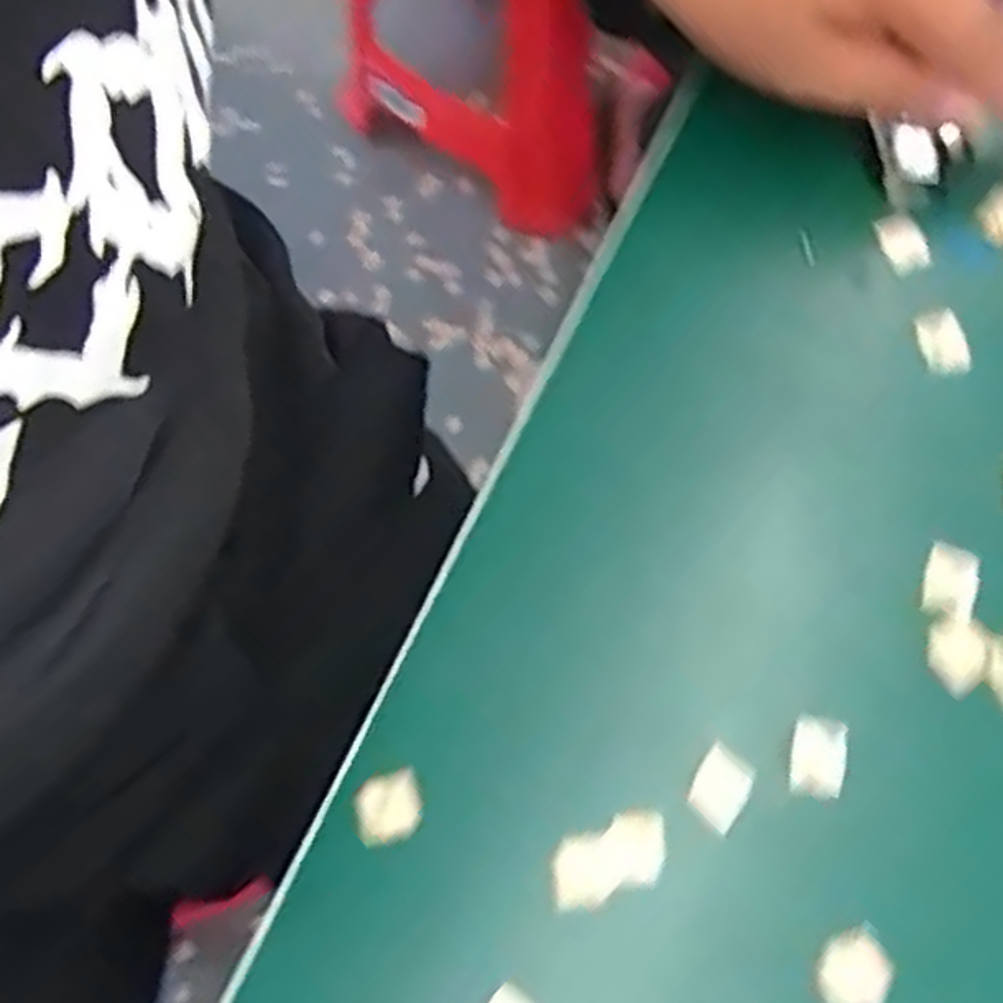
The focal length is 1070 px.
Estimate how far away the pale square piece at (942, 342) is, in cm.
38.3
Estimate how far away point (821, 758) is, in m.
0.324
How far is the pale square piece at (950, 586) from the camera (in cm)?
34.8
